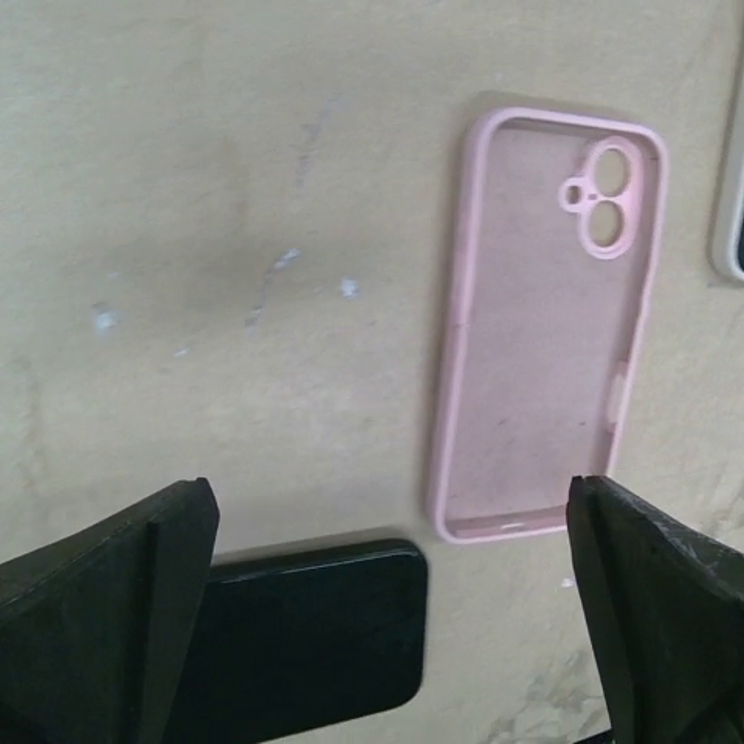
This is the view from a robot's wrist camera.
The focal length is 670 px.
Next: overall length of the pink phone case at pixel <547, 285>. In cm, please. Answer in a sentence. -> The actual length of the pink phone case at pixel <547, 285> is close to 15.7 cm.
distance camera the pink phone case at pixel <547, 285>
In cm, please. Answer in a sentence. -> The camera's distance to the pink phone case at pixel <547, 285> comes out to 23.8 cm.
At what distance from the camera does the black phone at pixel <310, 626> appear in cm? Answer in a sentence. -> The black phone at pixel <310, 626> sits 23.3 cm from the camera.
